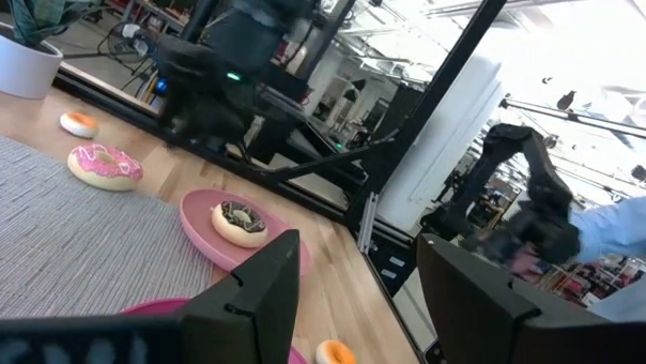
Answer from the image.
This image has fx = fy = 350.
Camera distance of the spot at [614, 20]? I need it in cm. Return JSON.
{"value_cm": 305.3}

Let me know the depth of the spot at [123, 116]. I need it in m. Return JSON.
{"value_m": 0.572}

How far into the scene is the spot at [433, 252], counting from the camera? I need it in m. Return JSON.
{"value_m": 0.092}

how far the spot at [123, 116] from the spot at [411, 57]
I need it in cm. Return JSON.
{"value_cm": 415.2}

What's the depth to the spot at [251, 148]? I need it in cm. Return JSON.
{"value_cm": 74.4}

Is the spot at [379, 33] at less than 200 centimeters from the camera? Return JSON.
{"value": false}

